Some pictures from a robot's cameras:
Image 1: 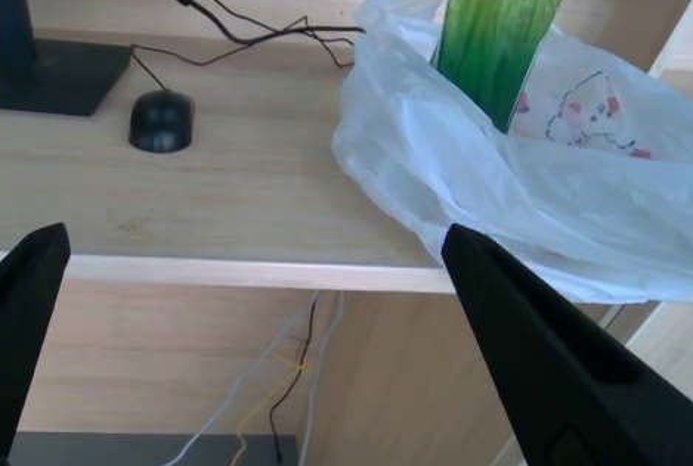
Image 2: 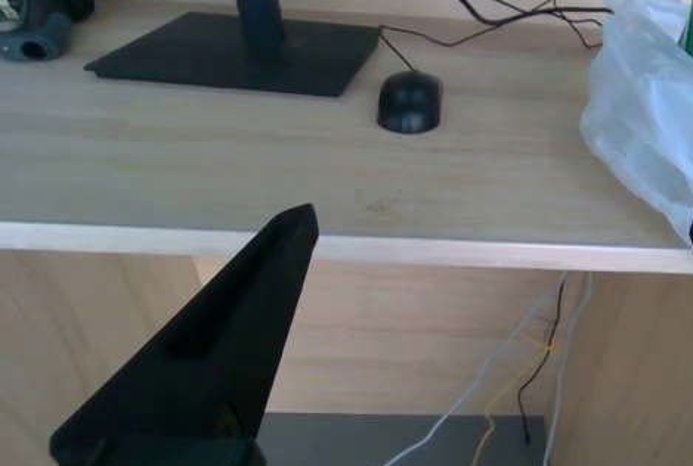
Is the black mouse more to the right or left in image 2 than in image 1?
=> right
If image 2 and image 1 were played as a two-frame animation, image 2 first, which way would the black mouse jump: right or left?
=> left
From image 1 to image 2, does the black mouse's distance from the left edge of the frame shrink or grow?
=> grow
